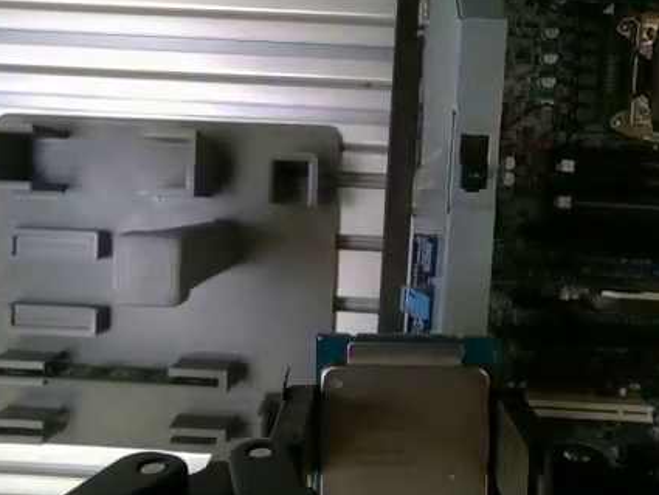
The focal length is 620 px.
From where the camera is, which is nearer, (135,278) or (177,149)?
(135,278)

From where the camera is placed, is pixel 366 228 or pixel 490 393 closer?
pixel 490 393

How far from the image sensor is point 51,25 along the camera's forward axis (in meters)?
0.39

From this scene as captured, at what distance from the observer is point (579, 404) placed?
1.159 ft

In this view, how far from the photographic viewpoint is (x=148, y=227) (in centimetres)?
38.8

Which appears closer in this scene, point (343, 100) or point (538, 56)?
point (538, 56)

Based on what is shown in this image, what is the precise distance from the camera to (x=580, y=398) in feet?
1.18

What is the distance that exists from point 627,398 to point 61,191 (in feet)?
1.21

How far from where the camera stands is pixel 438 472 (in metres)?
0.16

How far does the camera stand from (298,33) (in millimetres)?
379

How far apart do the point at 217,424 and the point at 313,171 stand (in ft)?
0.54

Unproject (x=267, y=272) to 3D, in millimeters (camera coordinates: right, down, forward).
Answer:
(-38, 15, 387)

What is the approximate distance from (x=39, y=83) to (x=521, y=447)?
0.38 meters

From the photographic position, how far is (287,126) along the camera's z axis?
0.38m

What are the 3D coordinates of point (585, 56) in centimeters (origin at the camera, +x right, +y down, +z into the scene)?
(14.8, -11.1, 34.4)

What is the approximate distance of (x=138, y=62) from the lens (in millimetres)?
387

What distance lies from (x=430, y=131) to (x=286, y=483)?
0.684ft
